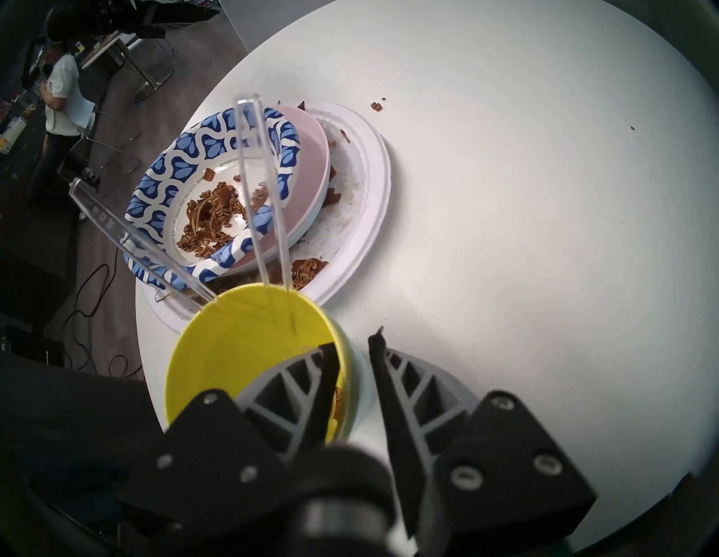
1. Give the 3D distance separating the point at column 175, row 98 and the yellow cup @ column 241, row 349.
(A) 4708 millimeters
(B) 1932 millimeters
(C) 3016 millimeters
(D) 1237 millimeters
C
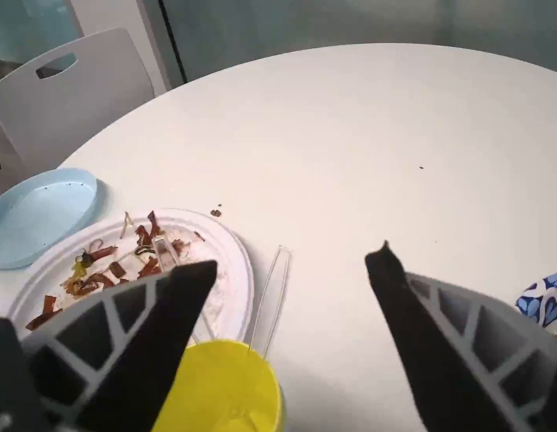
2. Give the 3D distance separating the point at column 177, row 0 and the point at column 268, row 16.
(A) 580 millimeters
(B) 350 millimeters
B
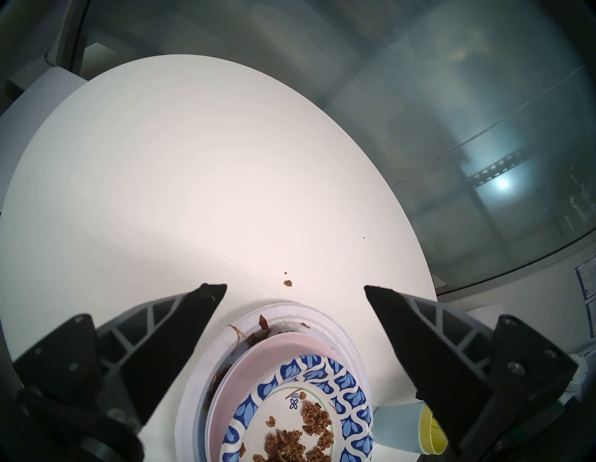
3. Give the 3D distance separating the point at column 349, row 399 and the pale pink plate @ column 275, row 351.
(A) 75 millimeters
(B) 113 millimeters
B
